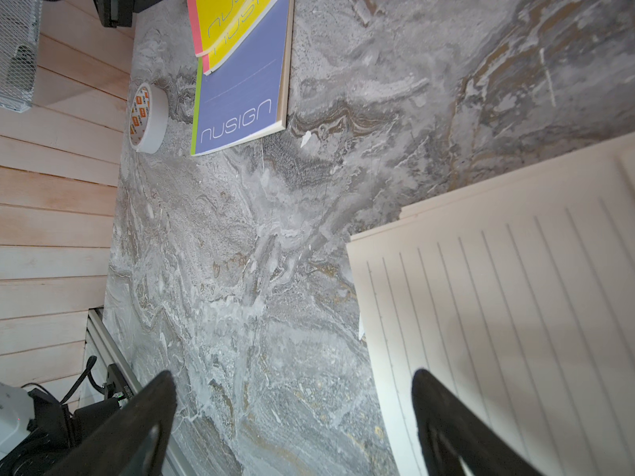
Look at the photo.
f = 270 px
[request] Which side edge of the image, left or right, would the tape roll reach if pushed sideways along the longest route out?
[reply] right
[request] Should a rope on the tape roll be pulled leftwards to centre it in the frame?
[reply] no
